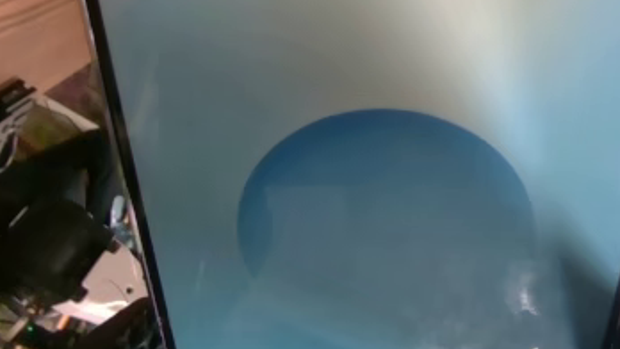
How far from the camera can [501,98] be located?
0.220ft

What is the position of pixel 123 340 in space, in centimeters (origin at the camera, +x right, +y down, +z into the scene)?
(-2.5, 2.2, 8.4)

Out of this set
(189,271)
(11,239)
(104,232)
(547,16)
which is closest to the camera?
(547,16)

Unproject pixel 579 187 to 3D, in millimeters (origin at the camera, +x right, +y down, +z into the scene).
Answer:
(35, 2, 71)

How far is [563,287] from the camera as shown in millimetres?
79

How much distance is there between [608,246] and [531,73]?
0.028 metres

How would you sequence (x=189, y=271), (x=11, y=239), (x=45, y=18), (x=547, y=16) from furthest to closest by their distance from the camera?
(x=45, y=18) > (x=11, y=239) > (x=189, y=271) > (x=547, y=16)

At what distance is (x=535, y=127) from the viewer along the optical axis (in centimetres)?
6.8

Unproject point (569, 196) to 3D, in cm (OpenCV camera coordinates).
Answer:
(3.4, 0.3, 7.2)

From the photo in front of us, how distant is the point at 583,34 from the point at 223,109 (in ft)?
0.144

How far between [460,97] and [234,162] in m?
0.030

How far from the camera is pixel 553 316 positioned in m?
0.082

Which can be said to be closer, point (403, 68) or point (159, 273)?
point (403, 68)

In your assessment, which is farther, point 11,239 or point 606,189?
point 11,239

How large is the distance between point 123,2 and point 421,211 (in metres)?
0.044

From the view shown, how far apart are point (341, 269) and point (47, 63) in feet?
2.133

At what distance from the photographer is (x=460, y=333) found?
0.282 ft

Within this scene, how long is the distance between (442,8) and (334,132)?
0.020 metres

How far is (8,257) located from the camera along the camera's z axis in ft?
1.605

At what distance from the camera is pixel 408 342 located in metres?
0.088

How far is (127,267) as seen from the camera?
0.534 metres

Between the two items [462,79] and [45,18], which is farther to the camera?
[45,18]

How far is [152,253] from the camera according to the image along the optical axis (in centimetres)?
8.5
